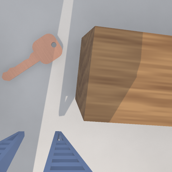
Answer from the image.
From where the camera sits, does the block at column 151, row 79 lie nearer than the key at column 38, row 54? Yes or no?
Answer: yes
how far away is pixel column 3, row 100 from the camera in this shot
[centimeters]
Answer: Approximately 12.4 cm.
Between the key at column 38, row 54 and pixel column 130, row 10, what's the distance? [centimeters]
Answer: Approximately 8.1 cm.
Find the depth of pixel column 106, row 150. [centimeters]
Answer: Close to 14.7 cm.
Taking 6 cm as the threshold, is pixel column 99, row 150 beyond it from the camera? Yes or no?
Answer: yes
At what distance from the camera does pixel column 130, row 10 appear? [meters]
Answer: Estimated at 0.129 m.
